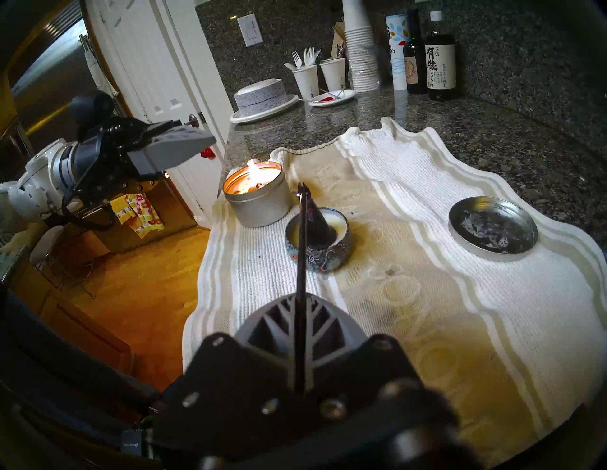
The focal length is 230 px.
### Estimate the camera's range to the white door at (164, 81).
101.6 centimetres.

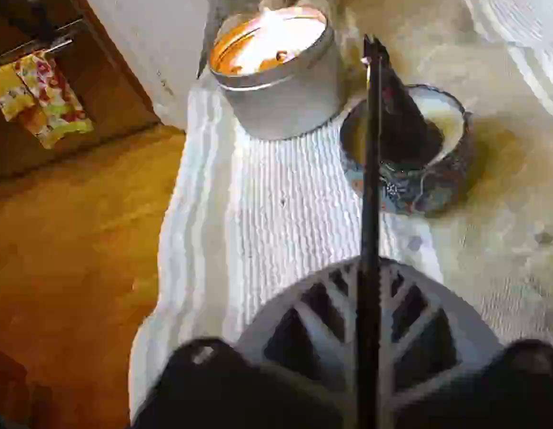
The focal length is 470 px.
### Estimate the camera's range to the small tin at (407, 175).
17.9 centimetres.

